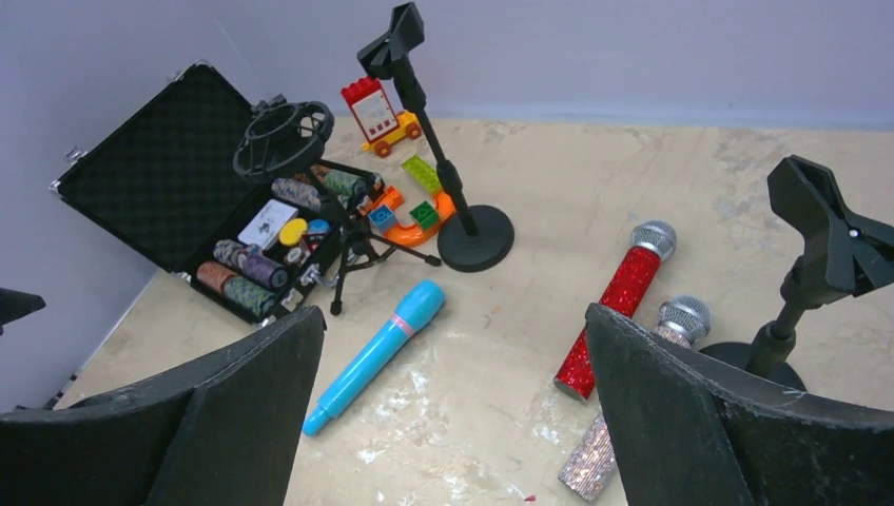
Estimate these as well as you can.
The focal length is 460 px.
Operator: Does the blue microphone near (420, 305) appear on the right-hand side relative to the gripper?
Options: Yes | No
Robot: No
Operator: How far past the fingertips, in the pointing direction, is the blue microphone near (420, 305)?
Options: 26.7 cm | 60.0 cm | 40.0 cm | 90.0 cm
Robot: 26.7 cm
Operator: Advance the TCP 8 cm along its approach direction: would it remain short of the silvery-pink microphone near (684, 313)?
Options: No | Yes
Robot: Yes
Operator: Find: distance between gripper tips and the red glitter microphone near (653, 237).
Options: 81.7 cm | 12.8 cm | 23.8 cm | 44.1 cm
Robot: 44.1 cm
Operator: what's the side-to-side gap from the fingers to the silvery-pink microphone near (684, 313)
Options: 23.3 cm to the right | 23.3 cm to the left
Robot: 23.3 cm to the right
